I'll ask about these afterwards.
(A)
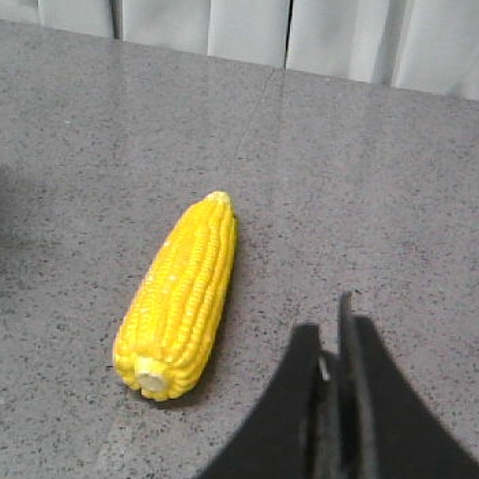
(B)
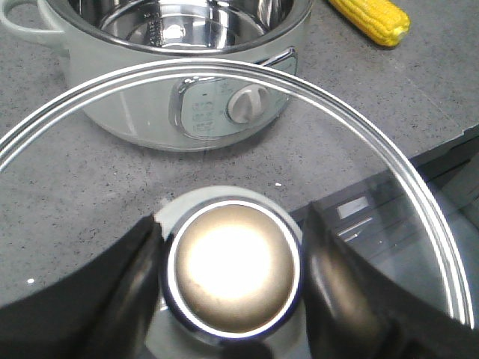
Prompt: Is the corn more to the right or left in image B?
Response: right

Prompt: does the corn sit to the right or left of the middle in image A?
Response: left

